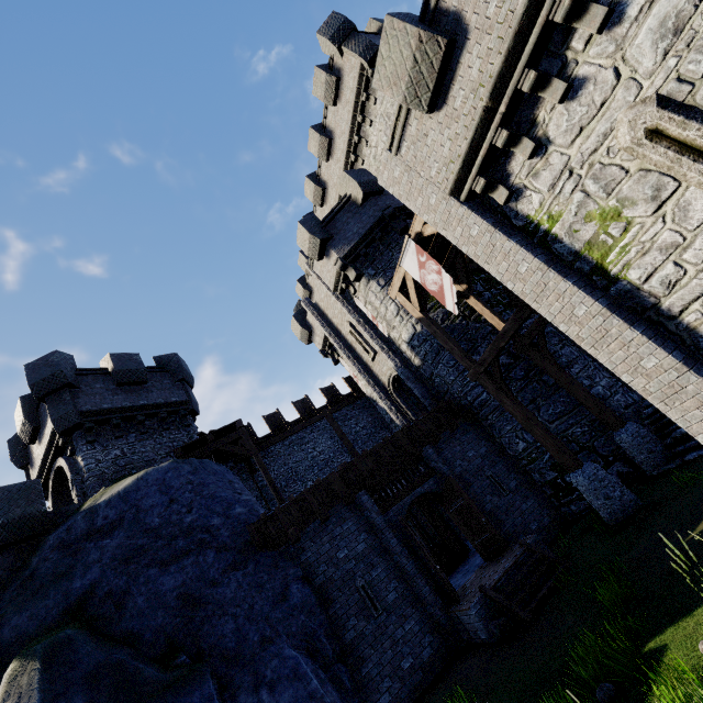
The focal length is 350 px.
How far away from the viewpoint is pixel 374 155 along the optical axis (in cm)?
1923

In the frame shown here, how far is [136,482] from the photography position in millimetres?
11570

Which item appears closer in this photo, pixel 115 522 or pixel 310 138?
pixel 115 522

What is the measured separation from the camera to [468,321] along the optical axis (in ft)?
48.0

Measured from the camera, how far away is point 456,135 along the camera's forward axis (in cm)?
803

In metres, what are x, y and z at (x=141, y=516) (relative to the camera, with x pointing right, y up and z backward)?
(-6.30, -4.95, -10.53)

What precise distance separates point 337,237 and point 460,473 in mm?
12318

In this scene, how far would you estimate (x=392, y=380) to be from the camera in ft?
60.3

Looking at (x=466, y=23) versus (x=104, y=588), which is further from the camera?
(x=104, y=588)

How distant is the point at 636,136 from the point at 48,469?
2200 cm

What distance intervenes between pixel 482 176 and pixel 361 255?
944cm

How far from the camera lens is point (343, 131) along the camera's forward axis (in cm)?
1995

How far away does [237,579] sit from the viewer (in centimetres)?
910

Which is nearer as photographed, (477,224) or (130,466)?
(477,224)

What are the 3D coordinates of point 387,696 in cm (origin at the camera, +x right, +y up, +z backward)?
(88, -851, -866)

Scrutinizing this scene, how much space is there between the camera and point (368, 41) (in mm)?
16781

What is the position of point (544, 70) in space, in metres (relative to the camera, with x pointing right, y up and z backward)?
(3.67, 5.34, -6.69)

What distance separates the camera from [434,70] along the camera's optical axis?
759 cm

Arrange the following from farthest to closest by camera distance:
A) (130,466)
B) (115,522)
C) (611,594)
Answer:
(130,466), (115,522), (611,594)

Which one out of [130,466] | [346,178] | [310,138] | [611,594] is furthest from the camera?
[310,138]

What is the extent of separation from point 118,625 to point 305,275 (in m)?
25.4

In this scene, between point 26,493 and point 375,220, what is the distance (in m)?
16.9

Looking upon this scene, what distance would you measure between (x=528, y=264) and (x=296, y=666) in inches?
401
